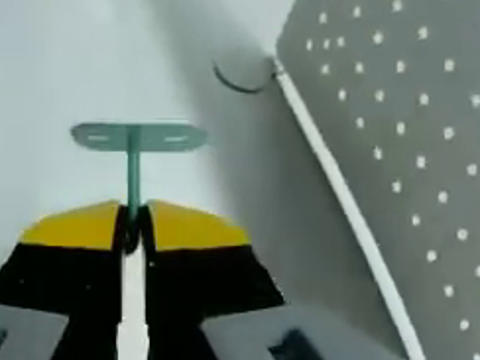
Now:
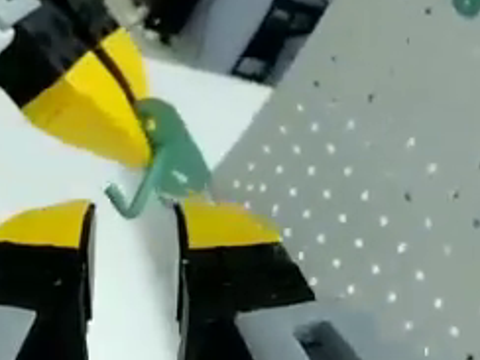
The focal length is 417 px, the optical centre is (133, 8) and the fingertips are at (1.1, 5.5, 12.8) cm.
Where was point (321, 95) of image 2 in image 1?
out of view
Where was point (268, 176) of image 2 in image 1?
[329, 52]
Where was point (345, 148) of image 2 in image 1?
[415, 2]
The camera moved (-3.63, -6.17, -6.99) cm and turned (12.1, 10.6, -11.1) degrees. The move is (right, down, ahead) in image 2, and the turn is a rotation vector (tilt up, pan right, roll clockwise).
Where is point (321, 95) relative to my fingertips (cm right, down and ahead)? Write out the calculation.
In image 1: out of view, so can't triangulate
Estimated depth ≈ 31.5 cm
Right of the camera ≈ 15.5 cm
Down from the camera ≈ 7.2 cm
From the fingertips = (right, down, depth) − fingertips = (15.5, 7.2, 31.5) − (1.1, 5.5, 12.8) = (14.4, 1.7, 18.7) cm
Between the fingers? no
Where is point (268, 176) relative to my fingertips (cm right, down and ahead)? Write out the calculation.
In image 1: (329, 52)
Lens distortion: too large to triangulate
Estimated depth ≈ 33.9 cm
Right of the camera ≈ 12.1 cm
Down from the camera ≈ 15.0 cm
From the fingertips = (right, down, depth) − fingertips = (12.1, 15.0, 33.9) − (1.1, 5.5, 12.8) = (11.0, 9.5, 21.1) cm
Between the fingers? no
